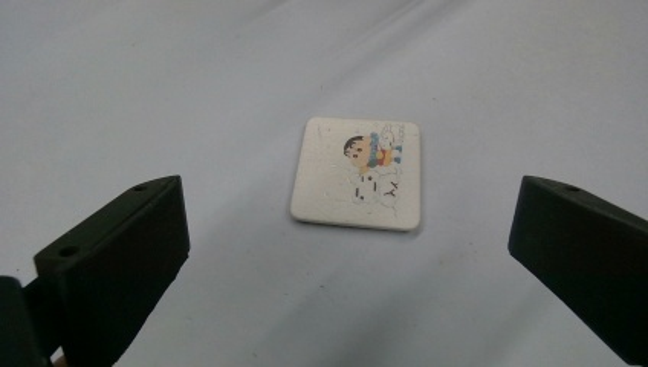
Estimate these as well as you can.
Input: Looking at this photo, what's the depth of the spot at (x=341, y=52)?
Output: 8.0 in
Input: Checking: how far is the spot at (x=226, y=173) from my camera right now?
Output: 6.7 in
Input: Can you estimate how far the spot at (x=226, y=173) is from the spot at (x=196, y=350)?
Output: 3.2 in
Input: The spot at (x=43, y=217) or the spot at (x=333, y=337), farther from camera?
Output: the spot at (x=43, y=217)
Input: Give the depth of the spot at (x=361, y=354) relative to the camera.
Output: 5.1 in
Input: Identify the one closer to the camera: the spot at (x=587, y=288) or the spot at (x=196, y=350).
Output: the spot at (x=587, y=288)
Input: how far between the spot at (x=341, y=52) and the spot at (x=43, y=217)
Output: 7.3 in
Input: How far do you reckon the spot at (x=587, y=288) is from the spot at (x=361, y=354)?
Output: 3.3 in
